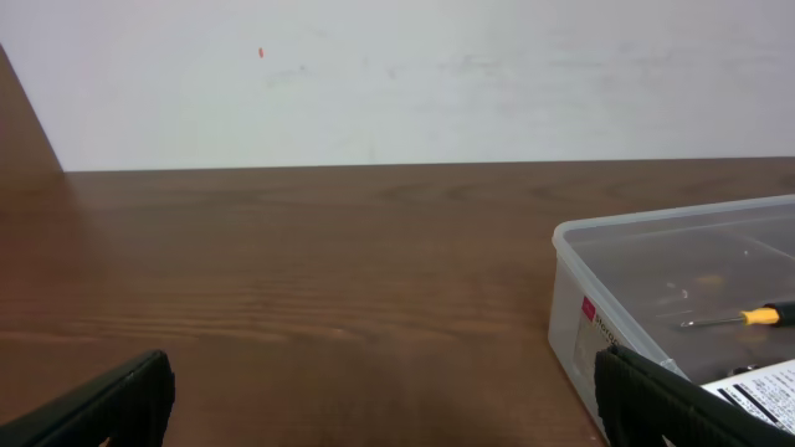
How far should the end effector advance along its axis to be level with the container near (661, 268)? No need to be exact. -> 0.20 metres.
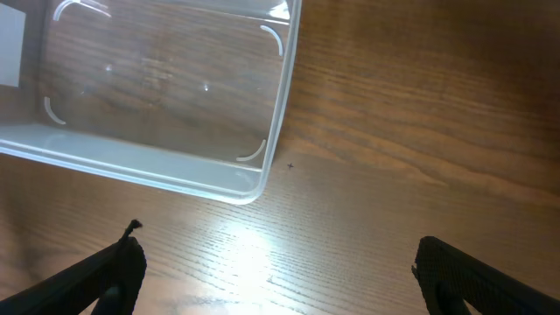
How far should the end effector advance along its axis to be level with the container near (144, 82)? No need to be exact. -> 0.25 metres.
